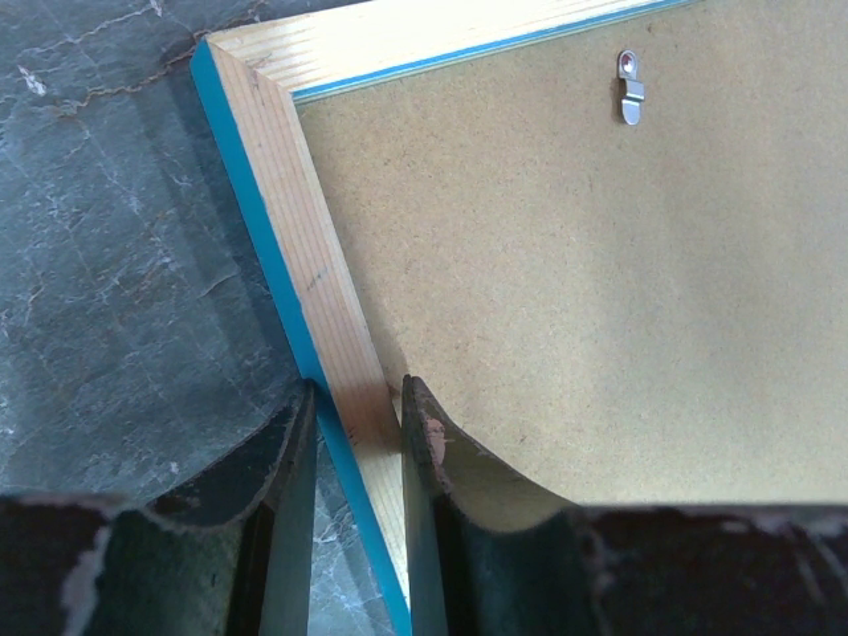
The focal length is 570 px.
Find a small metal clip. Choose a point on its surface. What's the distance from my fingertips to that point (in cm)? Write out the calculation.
Where the fingertips would meet: pixel (359, 391), depth ~ 14.9 cm
Small metal clip: pixel (632, 100), depth ~ 18.1 cm
Forward = object depth - fingertip depth = 18.1 - 14.9 = 3.2 cm
Right of the fingertips ~ 8.6 cm
Down from the fingertips ~ -8.8 cm
Distance = sqrt(forward**2 + right**2 + down**2) = sqrt(3.2**2 + 8.6**2 + (-8.8)**2) = 12.7 cm
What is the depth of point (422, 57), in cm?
13.9
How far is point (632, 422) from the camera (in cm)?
19.0
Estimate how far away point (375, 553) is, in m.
0.152
